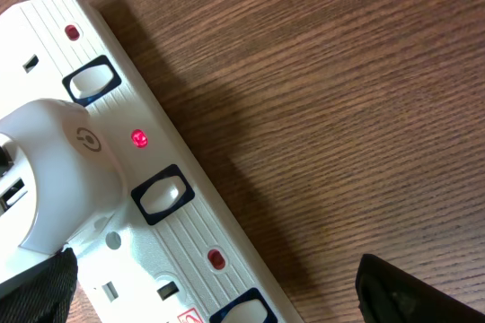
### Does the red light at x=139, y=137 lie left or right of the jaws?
left

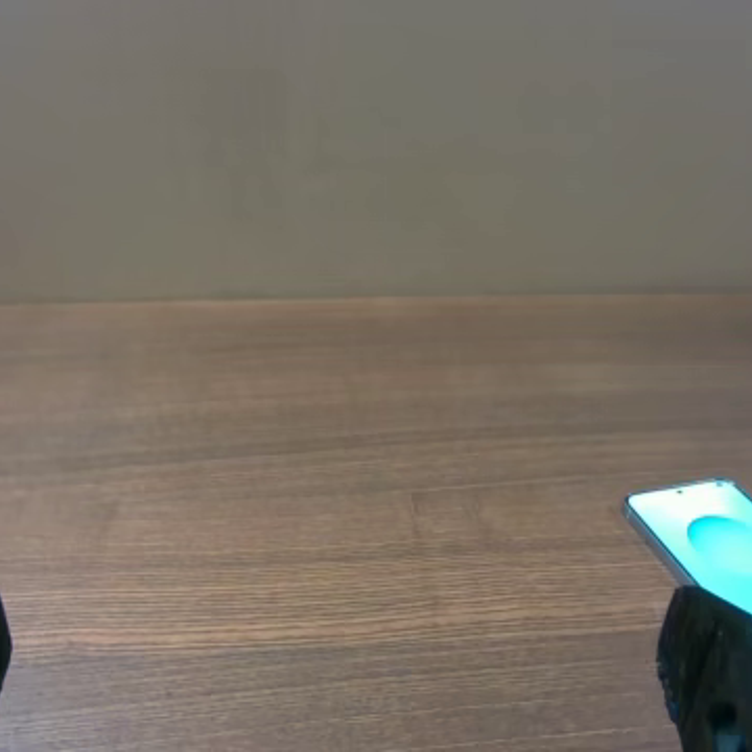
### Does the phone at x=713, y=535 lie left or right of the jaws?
right

